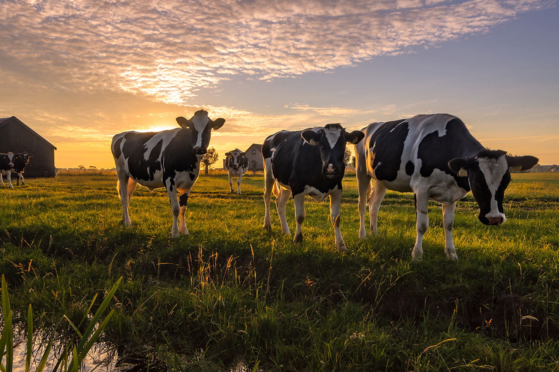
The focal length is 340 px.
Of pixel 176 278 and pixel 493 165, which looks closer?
pixel 493 165

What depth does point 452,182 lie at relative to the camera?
5.30 meters

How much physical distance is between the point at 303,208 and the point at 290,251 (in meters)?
1.06

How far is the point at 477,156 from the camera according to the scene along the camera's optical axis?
15.3ft

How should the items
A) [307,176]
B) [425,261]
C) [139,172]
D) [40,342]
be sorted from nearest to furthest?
[40,342] → [425,261] → [307,176] → [139,172]

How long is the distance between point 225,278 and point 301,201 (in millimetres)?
2063

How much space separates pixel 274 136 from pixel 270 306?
4842 mm

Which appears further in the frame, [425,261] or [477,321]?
[425,261]

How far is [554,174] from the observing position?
58469 mm

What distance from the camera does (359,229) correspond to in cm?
745

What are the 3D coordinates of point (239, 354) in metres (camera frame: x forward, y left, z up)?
(3.62, 0.43, -1.81)

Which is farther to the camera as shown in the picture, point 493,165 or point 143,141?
point 143,141

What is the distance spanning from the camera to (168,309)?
14.4 ft

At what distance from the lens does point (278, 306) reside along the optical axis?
433cm

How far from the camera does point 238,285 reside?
496 centimetres

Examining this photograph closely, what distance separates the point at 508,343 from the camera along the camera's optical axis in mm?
3709

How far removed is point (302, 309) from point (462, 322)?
6.71 ft

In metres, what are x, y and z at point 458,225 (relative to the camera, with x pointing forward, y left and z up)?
(8.60, -4.58, -1.02)

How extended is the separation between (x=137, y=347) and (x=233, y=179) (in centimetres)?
3271

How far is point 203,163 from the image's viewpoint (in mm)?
51625

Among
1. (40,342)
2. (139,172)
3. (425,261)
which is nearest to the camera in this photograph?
(40,342)

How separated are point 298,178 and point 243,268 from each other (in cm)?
196

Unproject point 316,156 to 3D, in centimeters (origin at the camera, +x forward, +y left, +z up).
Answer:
(640, -70, 57)
